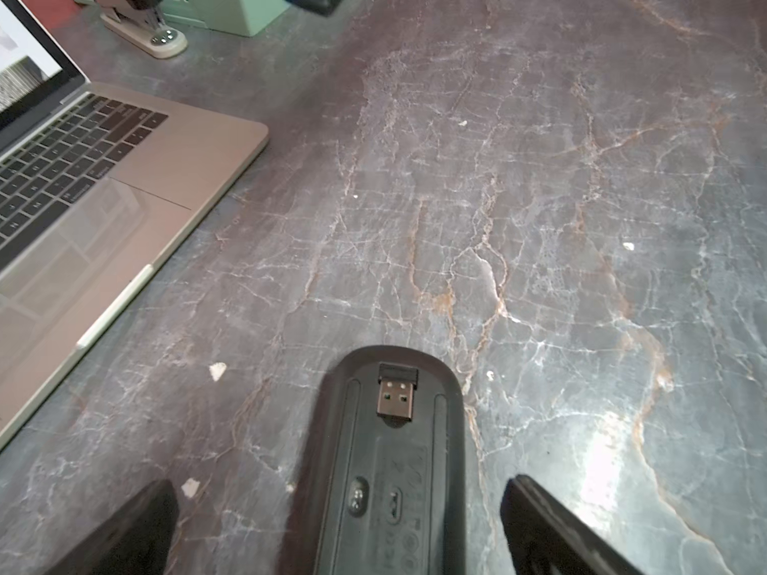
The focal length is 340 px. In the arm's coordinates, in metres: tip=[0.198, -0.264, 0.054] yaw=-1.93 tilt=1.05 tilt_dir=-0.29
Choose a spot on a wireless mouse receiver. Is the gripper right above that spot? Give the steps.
Wireless mouse receiver: at (396, 392)
Where the gripper would land: (347, 499)
Offset right in the picture: about 0.020 m
Offset up in the picture: about 0.033 m
Picture right, in the arm's axes = (cos(yaw), sin(yaw)) = (cos(-1.93), sin(-1.93)) = (-0.352, -0.936)
Picture up, in the arm's axes = (-sin(yaw), cos(yaw)) = (0.936, -0.352)
Move = offset right * picture right + offset up * picture up = 0.020 * (-0.352, -0.936) + 0.033 * (0.936, -0.352) = (0.024, -0.030) m
New position = tip + move = (0.198, -0.264) + (0.024, -0.030) = (0.222, -0.294) m
Distance to move = sqrt(0.024^2 + (-0.030)^2) = 0.038 m
Lined up (within 0.02 m)? 0.038 >= 0.02, so no
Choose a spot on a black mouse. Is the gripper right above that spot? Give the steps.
Black mouse: at (388, 516)
Where the gripper would land: (347, 499)
Offset right in the picture: about 0.013 m
Offset up in the picture: about -0.005 m
Picture right, in the arm's axes = (cos(yaw), sin(yaw)) = (cos(-1.93), sin(-1.93)) = (-0.352, -0.936)
Picture up, in the arm's axes = (-sin(yaw), cos(yaw)) = (0.936, -0.352)
Move = offset right * picture right + offset up * picture up = 0.013 * (-0.352, -0.936) + (-0.005) * (0.936, -0.352) = (-0.009, -0.010) m
New position = tip + move = (0.198, -0.264) + (-0.009, -0.010) = (0.189, -0.274) m
Distance to move = sqrt((-0.009)^2 + (-0.010)^2) = 0.013 m
Lined up (within 0.02 m)? 0.013 < 0.02, so yes
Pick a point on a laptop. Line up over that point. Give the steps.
Laptop: at (14, 272)
Where the gripper would land: (347, 499)
Offset right in the picture: about -0.205 m
Offset up in the picture: about 0.119 m
Picture right, in the arm's axes = (cos(yaw), sin(yaw)) = (cos(-1.93), sin(-1.93)) = (-0.352, -0.936)
Picture up, in the arm's axes = (-sin(yaw), cos(yaw)) = (0.936, -0.352)
Move = offset right * picture right + offset up * picture up = -0.205 * (-0.352, -0.936) + 0.119 * (0.936, -0.352) = (0.184, 0.150) m
New position = tip + move = (0.198, -0.264) + (0.184, 0.150) = (0.382, -0.114) m
Distance to move = sqrt(0.184^2 + 0.150^2) = 0.237 m
Lined up to begin with (within 0.02 m)? 0.237 >= 0.02, so no
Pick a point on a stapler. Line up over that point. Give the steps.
Stapler: at (151, 32)
Where the gripper would land: (347, 499)
Offset right in the picture: about -0.193 m
Offset up in the picture: about 0.398 m
Picture right, in the arm's axes = (cos(yaw), sin(yaw)) = (cos(-1.93), sin(-1.93)) = (-0.352, -0.936)
Picture up, in the arm's axes = (-sin(yaw), cos(yaw)) = (0.936, -0.352)
Move = offset right * picture right + offset up * picture up = -0.193 * (-0.352, -0.936) + 0.398 * (0.936, -0.352) = (0.440, 0.041) m
New position = tip + move = (0.198, -0.264) + (0.440, 0.041) = (0.638, -0.223) m
Distance to move = sqrt(0.440^2 + 0.041^2) = 0.442 m
Lined up to begin with (within 0.02 m)? 0.442 >= 0.02, so no
